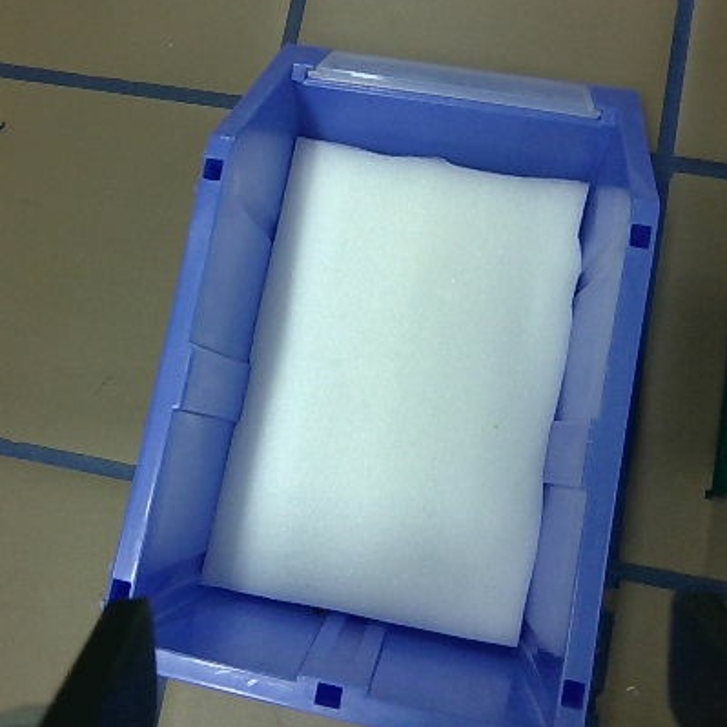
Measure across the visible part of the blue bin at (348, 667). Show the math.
Physical span ≈ 20.0 cm
Opposite edges: (161, 365), (623, 429)
Apparent span = sqrt((623 - 161)^2 + (429 - 365)^2) = 466 px
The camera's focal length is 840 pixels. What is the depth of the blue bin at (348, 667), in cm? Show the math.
Distance = focal length * physical span / apparent span = 840 * 20.0 / 466 = 36.1 cm
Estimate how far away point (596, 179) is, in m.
0.470
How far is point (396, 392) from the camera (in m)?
0.467
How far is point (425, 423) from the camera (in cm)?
46.3
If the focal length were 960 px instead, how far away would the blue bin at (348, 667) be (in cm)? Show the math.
Distance = focal length * physical span / apparent span = 960 * 20.0 / 466 = 41.2 cm
